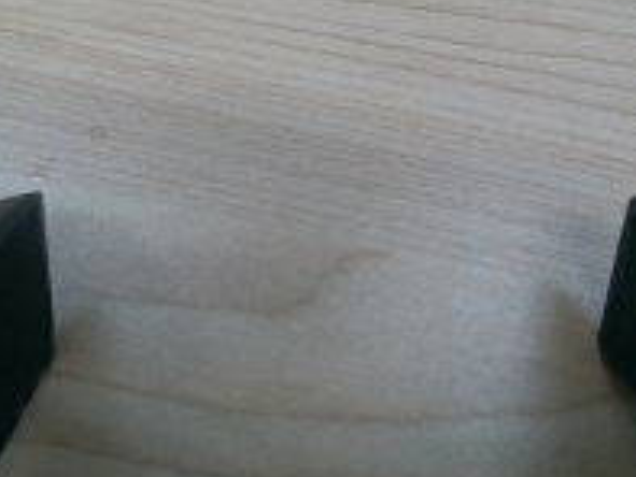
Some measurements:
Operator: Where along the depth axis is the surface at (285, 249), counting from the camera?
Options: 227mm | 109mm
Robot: 109mm
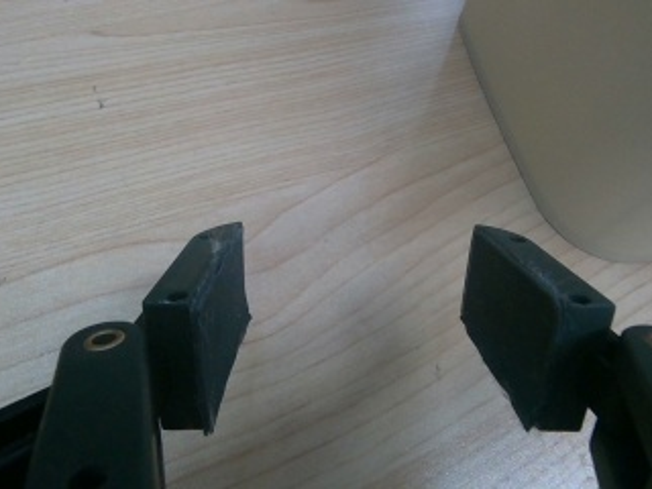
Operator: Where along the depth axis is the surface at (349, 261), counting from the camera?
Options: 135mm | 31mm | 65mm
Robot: 135mm
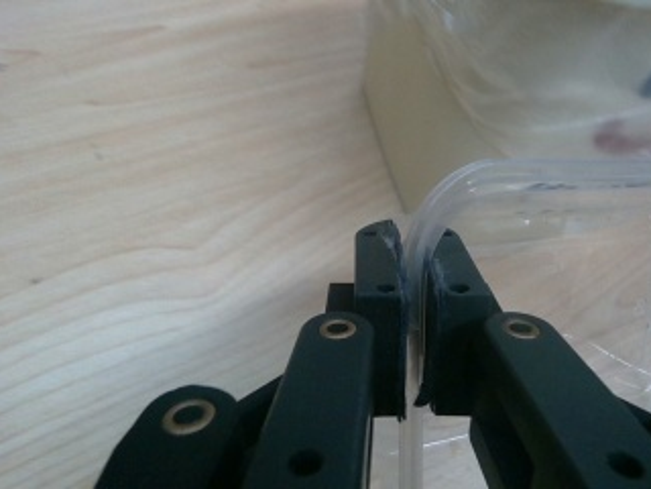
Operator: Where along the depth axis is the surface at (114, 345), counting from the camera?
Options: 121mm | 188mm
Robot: 188mm
